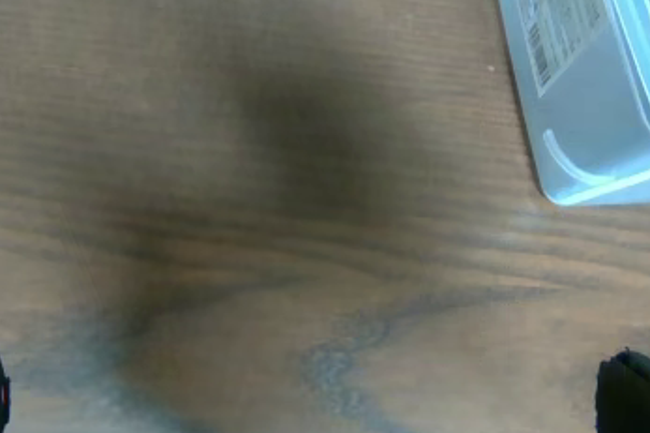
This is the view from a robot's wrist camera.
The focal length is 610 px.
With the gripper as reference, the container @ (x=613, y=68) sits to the right.
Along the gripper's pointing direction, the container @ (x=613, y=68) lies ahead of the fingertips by 11 cm.
